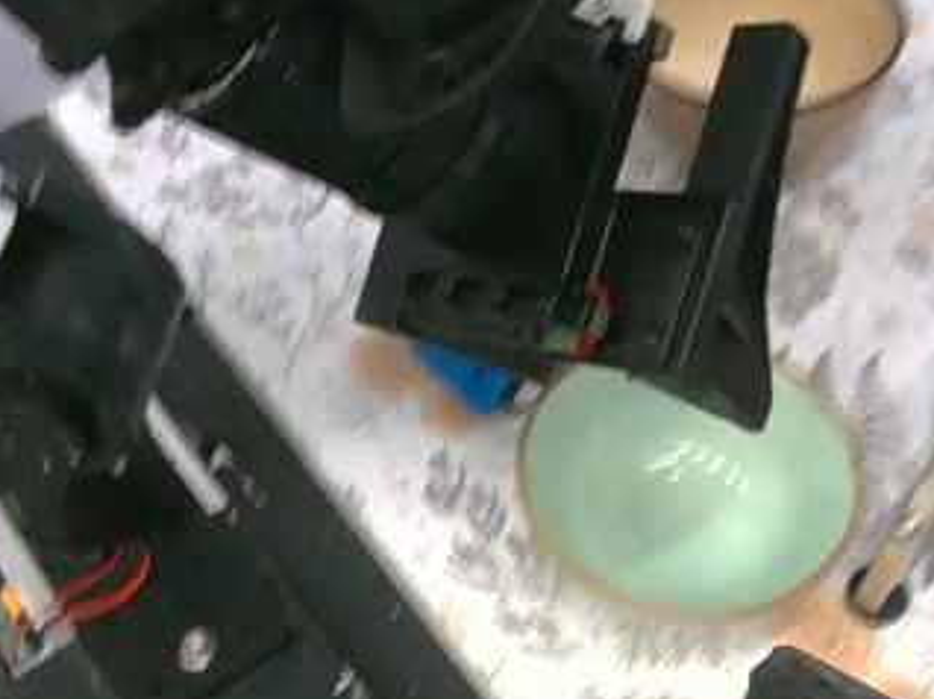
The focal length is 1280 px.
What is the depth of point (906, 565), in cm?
44.4
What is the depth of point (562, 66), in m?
0.334
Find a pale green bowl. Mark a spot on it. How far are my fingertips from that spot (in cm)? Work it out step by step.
Where the fingertips would meet: at (378, 679), depth ≈ 14.9 cm
Pale green bowl: at (688, 509), depth ≈ 50.6 cm
Ahead = object depth − fingertip depth = 50.6 − 14.9 = 35.7 cm
Right of the fingertips ≈ 12.2 cm
Down from the fingertips ≈ -2.3 cm
Total distance = √(ahead² + right² + down²) = √(35.7² + 12.2² + (-2.3)²) = 37.8 cm
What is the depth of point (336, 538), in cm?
51.9
